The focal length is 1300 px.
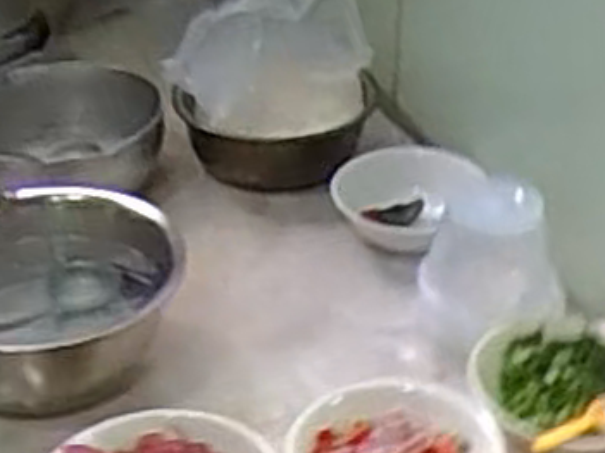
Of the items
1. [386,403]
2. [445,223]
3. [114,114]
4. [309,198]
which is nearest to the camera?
[386,403]

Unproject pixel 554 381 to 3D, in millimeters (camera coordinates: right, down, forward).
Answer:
(188, 116, 966)

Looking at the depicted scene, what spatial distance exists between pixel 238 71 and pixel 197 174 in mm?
110

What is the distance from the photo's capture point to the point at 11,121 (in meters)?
1.36

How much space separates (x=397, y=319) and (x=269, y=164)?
246mm

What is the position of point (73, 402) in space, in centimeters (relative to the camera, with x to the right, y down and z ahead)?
(-17.2, 13.3, 99.7)

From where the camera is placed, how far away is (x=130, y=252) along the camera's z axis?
3.611 ft

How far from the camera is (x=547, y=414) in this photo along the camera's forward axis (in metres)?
0.95

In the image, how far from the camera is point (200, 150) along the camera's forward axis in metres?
1.27

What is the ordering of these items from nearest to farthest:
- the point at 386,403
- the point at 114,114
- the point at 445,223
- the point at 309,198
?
the point at 386,403 → the point at 445,223 → the point at 309,198 → the point at 114,114

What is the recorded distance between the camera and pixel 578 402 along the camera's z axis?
953 millimetres

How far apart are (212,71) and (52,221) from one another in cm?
26.8

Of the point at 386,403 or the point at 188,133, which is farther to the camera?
the point at 188,133

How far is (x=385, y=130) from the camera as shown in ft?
4.34

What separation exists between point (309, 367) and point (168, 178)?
0.29 m

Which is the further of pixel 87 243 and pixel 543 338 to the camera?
pixel 87 243

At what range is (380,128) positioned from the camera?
1.33 metres

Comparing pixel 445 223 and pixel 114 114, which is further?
pixel 114 114

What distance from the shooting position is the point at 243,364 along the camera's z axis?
1085 mm

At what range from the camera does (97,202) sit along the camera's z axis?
1105 mm

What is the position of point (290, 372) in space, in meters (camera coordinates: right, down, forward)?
(-0.010, 0.119, 1.065)

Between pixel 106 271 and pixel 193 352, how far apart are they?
100mm
